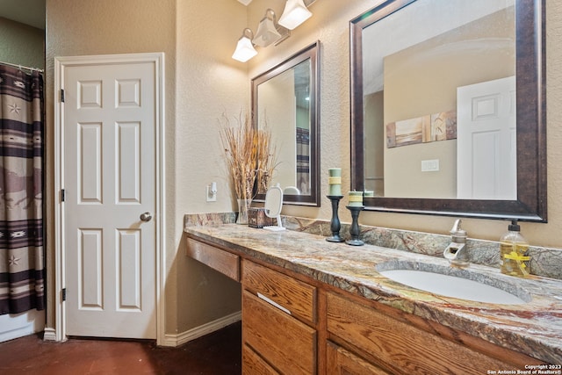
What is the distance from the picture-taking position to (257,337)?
3.84 feet

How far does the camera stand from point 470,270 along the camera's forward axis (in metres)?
0.88

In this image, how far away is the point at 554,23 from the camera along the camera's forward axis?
85 centimetres

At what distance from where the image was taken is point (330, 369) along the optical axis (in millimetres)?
845

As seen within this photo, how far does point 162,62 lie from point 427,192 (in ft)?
6.11

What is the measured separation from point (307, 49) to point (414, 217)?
47.3 inches

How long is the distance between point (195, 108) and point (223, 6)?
0.88 meters

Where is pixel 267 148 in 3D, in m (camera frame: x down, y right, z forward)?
(-0.30, -0.10, 2.05)

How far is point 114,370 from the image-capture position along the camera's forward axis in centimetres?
159

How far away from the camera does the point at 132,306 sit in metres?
1.89

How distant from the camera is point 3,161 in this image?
5.97ft

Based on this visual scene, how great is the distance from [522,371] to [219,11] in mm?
2534

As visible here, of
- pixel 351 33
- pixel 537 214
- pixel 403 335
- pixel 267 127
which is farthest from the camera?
pixel 267 127

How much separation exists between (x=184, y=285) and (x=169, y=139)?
105 centimetres

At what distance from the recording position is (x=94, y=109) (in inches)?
74.2

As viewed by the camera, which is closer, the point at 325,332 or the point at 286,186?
the point at 325,332

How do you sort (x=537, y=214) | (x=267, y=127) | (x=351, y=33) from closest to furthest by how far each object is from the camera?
(x=537, y=214) → (x=351, y=33) → (x=267, y=127)

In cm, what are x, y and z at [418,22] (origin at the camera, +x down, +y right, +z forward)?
(-74, 61, 120)

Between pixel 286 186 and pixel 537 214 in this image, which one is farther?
pixel 286 186

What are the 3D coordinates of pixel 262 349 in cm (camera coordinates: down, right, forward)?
(69, -8, 114)

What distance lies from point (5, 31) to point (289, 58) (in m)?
2.61

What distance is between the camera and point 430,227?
1.13 m

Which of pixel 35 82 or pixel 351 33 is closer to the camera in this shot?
pixel 351 33
